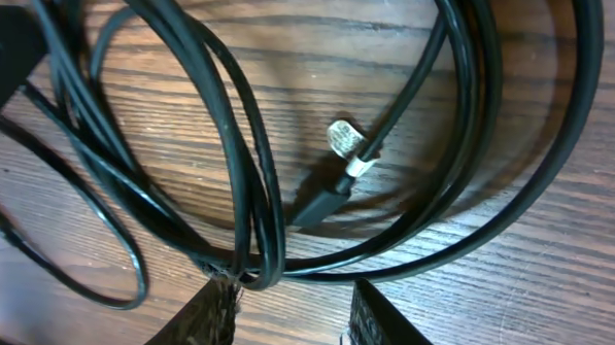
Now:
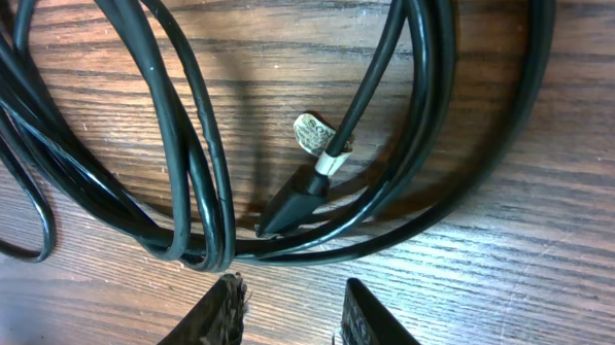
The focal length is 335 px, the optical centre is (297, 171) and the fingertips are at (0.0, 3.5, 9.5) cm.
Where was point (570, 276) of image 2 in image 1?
[566, 274]
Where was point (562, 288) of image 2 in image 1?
[558, 285]
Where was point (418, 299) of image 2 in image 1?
[427, 292]
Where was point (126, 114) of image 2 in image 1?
[164, 112]
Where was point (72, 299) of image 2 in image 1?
[86, 284]
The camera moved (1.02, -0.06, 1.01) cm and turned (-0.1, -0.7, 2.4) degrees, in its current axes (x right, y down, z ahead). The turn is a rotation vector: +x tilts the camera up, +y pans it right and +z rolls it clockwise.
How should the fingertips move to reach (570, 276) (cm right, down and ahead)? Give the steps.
Same point in image 1: (566, 274)
Lens distortion: small
With the camera's turn undone = (566, 274) rotated by (0.1, 0.7, -2.4) degrees = (577, 263)
Shift in y = 263 - 276 = -13 px
Pixels from centre = 263 - 171 = 92 px
Depth = (focal length × move down - pixels from centre × move ahead) / shift = (335 × (-0.06) - 92 × 1.01) / (-13) = (-20.1 - 92.92) / (-13) = -113.02 / (-13) = 8.7 cm
Right of the camera = (x - centre x) × depth / focal length = (570 - 297) × 8.7 / 335 = 7.1 cm
Down from the camera = (y - centre y) × depth / focal length = (276 - 171) × 8.7 / 335 = 2.7 cm
Offset = (right, down, depth) - fingertips = (7.1, 2.7, 8.7) - (0.0, 3.5, 9.5) = (7.1, -0.8, -0.8) cm
Between the fingers? no
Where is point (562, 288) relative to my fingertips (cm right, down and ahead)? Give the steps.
Same point in image 1: (558, 285)
Lens distortion: small
With the camera's turn undone = (558, 285) rotated by (0.1, 0.7, -2.4) degrees = (569, 274)
Shift in y = 274 - 288 = -14 px
Pixels from centre = 274 - 171 = 103 px
Depth = (focal length × move down - pixels from centre × move ahead) / shift = (335 × (-0.06) - 103 × 1.01) / (-14) = (-20.1 - 104.03) / (-14) = -124.13 / (-14) = 8.9 cm
Right of the camera = (x - centre x) × depth / focal length = (562 - 297) × 8.9 / 335 = 7.0 cm
Down from the camera = (y - centre y) × depth / focal length = (288 - 171) × 8.9 / 335 = 3.1 cm
Offset = (right, down, depth) - fingertips = (7.0, 3.1, 8.9) - (0.0, 3.5, 9.5) = (7.0, -0.4, -0.6) cm
Between the fingers? no
